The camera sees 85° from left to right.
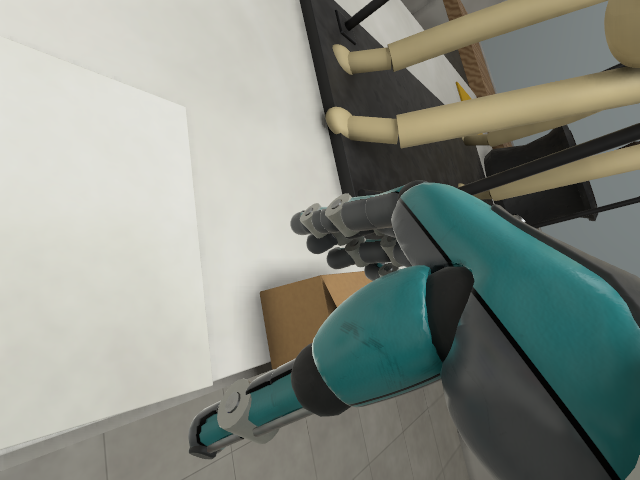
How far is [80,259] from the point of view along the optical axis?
0.273 m

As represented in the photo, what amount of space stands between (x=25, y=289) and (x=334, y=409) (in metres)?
0.272

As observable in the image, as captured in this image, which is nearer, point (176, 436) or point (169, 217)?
point (169, 217)

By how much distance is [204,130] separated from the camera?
408 mm

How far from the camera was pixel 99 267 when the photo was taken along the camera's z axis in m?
0.282

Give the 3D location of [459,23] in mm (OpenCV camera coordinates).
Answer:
(257, -399, 641)

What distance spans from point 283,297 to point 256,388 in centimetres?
30.5

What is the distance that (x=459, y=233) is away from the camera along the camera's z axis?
64mm

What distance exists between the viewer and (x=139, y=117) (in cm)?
34.5

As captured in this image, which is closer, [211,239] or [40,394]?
[40,394]

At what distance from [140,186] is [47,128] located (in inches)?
3.13

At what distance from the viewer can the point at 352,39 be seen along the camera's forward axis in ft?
2.486

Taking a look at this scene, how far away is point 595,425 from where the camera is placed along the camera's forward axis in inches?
1.45

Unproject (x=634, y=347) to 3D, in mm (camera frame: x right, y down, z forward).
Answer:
(36, 12, 39)

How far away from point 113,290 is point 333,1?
2.448 feet

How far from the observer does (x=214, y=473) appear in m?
1.187

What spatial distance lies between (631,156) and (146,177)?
40.95 inches

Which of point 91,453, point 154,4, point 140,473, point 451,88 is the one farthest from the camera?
point 451,88

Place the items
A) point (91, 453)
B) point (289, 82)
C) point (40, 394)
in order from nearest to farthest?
point (40, 394) → point (289, 82) → point (91, 453)

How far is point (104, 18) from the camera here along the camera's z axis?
1.141ft

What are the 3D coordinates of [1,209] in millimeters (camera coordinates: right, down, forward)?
(-223, -21, 244)

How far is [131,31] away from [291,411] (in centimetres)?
43.6

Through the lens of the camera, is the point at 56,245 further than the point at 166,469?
No
